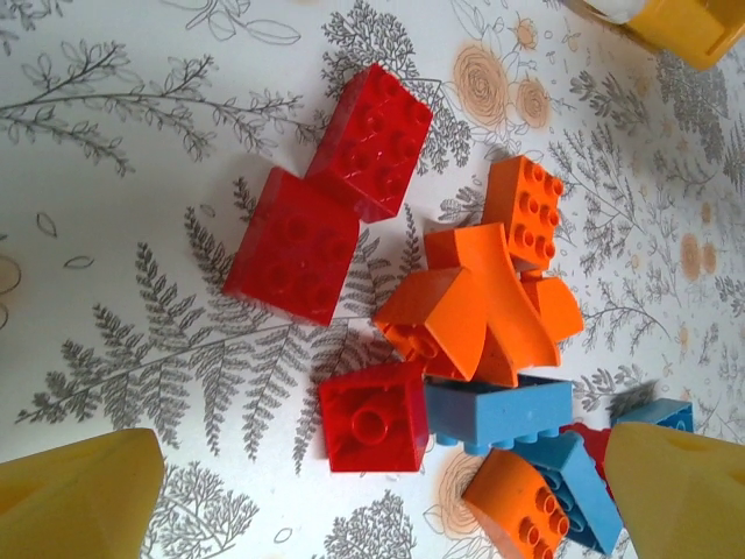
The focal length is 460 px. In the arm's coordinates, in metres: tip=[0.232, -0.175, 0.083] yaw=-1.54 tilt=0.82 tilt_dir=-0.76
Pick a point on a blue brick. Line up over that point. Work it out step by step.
Blue brick: pixel (480, 414)
Going straight down, the gripper lands at: (254, 400)
Gap right in the picture ≈ 0.075 m
Gap up in the picture ≈ -0.009 m
Picture right, in the arm's axes = (cos(yaw), sin(yaw)) = (cos(-1.54), sin(-1.54)) = (0.031, -1.000)
Picture up, in the arm's axes = (-sin(yaw), cos(yaw)) = (1.000, 0.031)
Move = gap right × picture right + gap up × picture up = 0.075 × (0.031, -1.000) + (-0.009) × (1.000, 0.031) = (-0.007, -0.075) m
New position = tip + move = (0.232, -0.175) + (-0.007, -0.075) = (0.225, -0.250) m
Length of the move = √((-0.007)² + (-0.075)²) = 0.075 m
Lined up already (within 0.02 m)? 0.075 ≥ 0.02, so no
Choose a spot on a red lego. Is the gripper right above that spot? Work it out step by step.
Red lego: pixel (363, 163)
Going straight down, the gripper lands at: (254, 400)
Gap right in the picture ≈ 0.029 m
Gap up in the picture ≈ 0.080 m
Picture right, in the arm's axes = (cos(yaw), sin(yaw)) = (cos(-1.54), sin(-1.54)) = (0.031, -1.000)
Picture up, in the arm's axes = (-sin(yaw), cos(yaw)) = (1.000, 0.031)
Move = gap right × picture right + gap up × picture up = 0.029 × (0.031, -1.000) + 0.080 × (1.000, 0.031) = (0.081, -0.027) m
New position = tip + move = (0.232, -0.175) + (0.081, -0.027) = (0.313, -0.202) m
Length of the move = √(0.081² + (-0.027)²) = 0.085 m
Lined up (within 0.02 m)? 0.085 ≥ 0.02, so no
